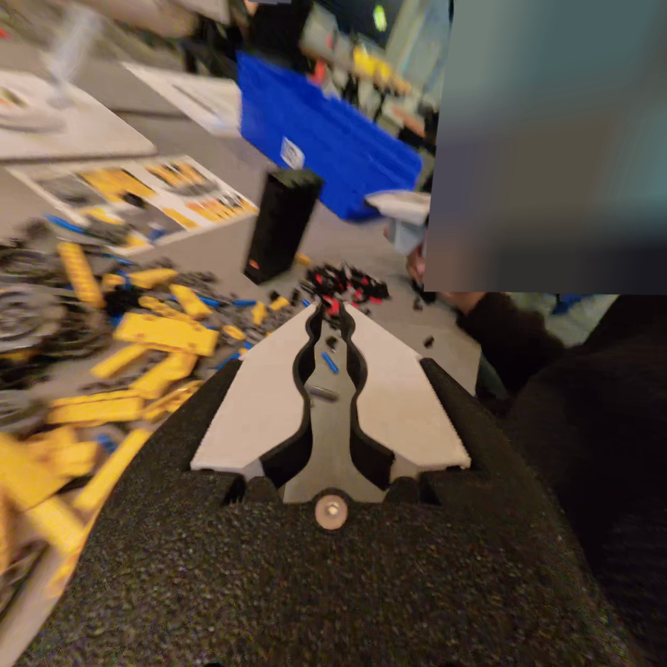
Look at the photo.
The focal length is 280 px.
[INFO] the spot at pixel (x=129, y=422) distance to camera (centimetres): 16.6
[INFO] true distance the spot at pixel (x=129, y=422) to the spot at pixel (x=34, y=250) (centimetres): 14.0
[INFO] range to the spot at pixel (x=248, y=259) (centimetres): 27.3
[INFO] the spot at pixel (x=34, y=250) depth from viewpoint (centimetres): 19.2
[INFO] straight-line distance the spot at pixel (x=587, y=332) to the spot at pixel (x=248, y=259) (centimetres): 354.1
